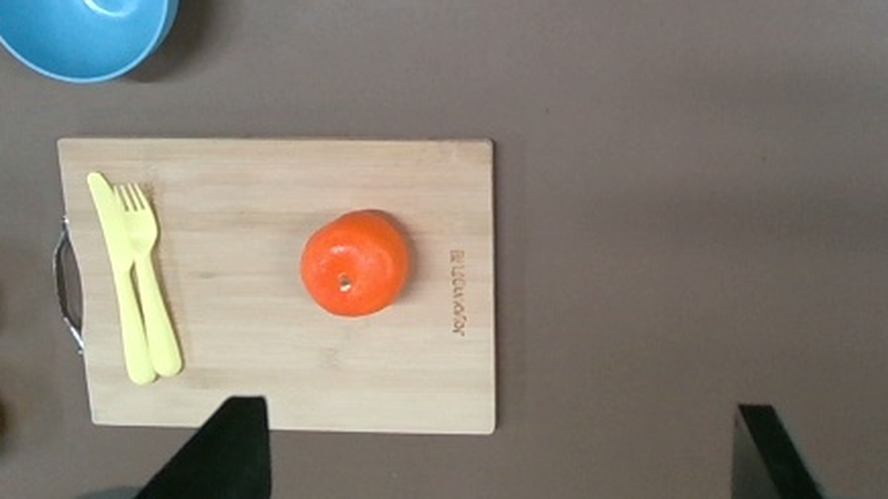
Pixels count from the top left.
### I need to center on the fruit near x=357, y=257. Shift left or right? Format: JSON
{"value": "left"}

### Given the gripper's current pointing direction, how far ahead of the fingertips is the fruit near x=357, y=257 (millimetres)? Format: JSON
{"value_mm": 376}

